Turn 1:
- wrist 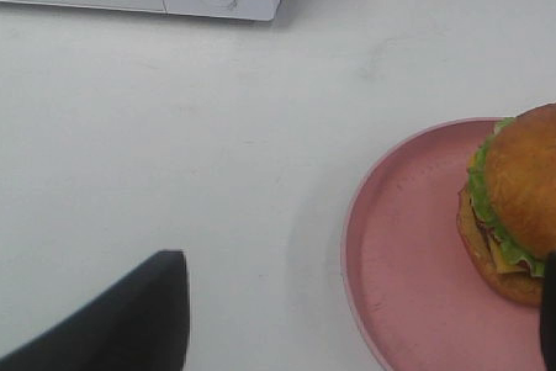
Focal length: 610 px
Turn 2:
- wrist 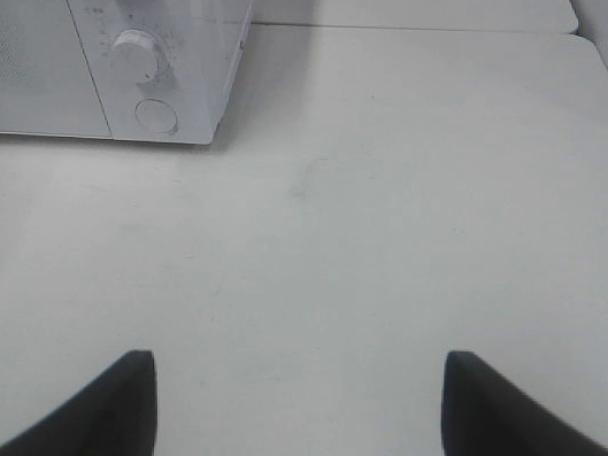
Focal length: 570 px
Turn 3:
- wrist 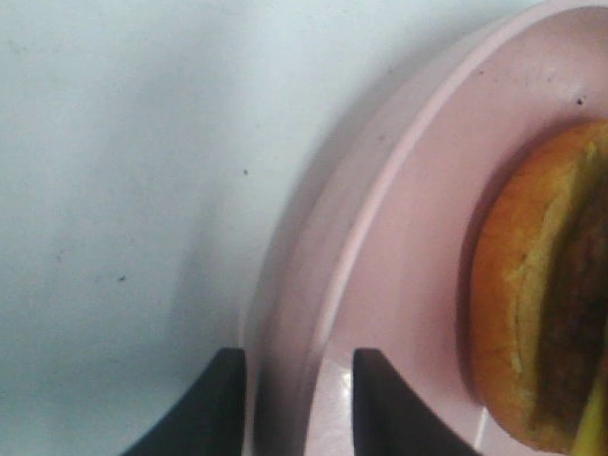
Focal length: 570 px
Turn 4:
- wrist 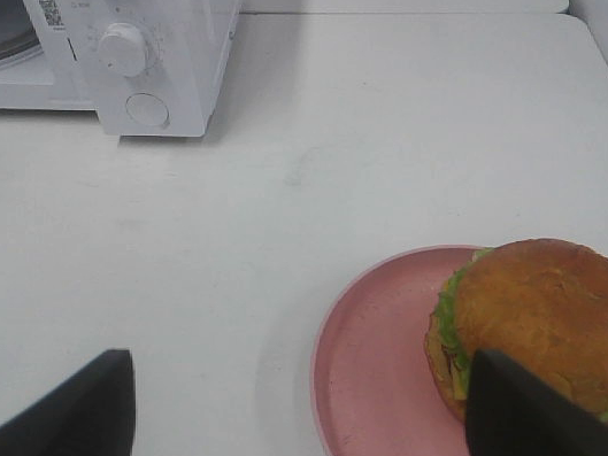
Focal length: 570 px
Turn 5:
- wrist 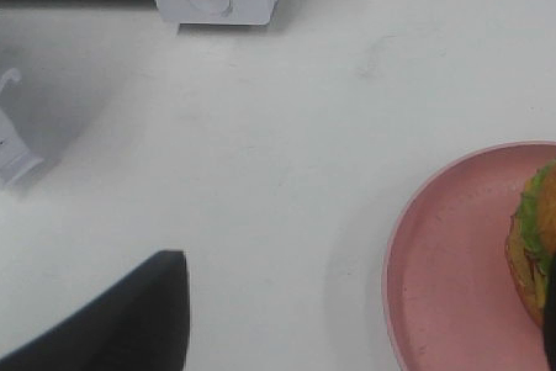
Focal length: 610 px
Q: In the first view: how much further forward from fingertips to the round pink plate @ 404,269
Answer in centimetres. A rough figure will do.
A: 23 cm
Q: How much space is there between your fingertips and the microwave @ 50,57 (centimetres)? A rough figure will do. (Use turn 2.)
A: 44 cm
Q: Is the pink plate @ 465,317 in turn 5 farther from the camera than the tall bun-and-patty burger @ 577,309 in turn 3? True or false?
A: True
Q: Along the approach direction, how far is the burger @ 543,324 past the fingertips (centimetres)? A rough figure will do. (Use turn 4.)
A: 16 cm
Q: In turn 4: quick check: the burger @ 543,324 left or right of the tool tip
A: Right
